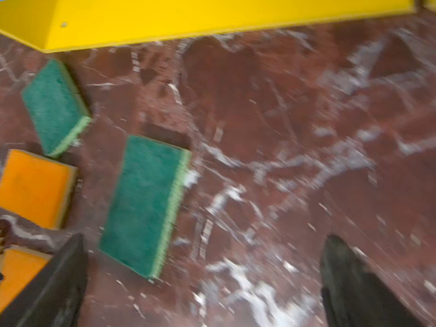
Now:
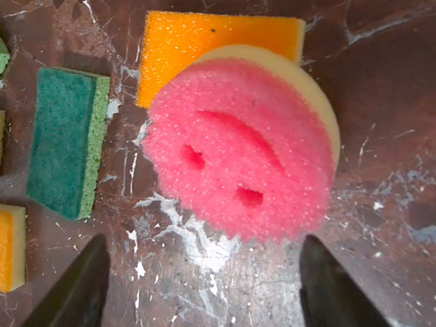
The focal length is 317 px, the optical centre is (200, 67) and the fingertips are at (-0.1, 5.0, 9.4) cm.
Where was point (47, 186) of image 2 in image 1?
[123, 242]
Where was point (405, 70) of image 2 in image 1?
out of view
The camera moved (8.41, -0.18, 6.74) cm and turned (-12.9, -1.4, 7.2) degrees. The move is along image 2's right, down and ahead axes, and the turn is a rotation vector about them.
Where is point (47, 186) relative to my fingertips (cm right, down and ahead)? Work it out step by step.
Same point in image 1: (123, 242)
Lens distortion: small
With the camera's turn undone = (123, 242) rotated by (12.9, 1.4, -7.2) degrees = (154, 164)
Parallax in x = 154 - 47 = 107 px
Pixels from centre = 154 - 200 = -46 px
Depth = (focal length * move right - pixels from centre * move ahead) / parallax = (317 * 8.41 - (-46) * 6.74) / 107 = (2665.97 - (-310.04)) / 107 = 2976.01 / 107 = 27.8 cm
Right of the camera ≈ -13.5 cm
Down from the camera ≈ 9.7 cm
From the fingertips = (right, down, depth) - fingertips = (-13.5, 9.7, 27.8) - (-0.1, 5.0, 9.4) = (-13.4, 4.7, 18.4) cm
Between the fingers? no
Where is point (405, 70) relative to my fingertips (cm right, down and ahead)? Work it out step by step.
Same point in image 1: out of view, so can't triangulate
Depth ≈ 17.6 cm
Right of the camera = (x - centre x) * depth / focal length = (405 - 200) * 17.6 / 317 = 11.4 cm
Down from the camera = (y - centre y) * depth / focal length = (70 - 67) * 17.6 / 317 = 0.2 cm
From the fingertips = (right, down, depth) - fingertips = (11.4, 0.2, 17.6) - (-0.1, 5.0, 9.4) = (11.5, -4.8, 8.2) cm
Between the fingers? no
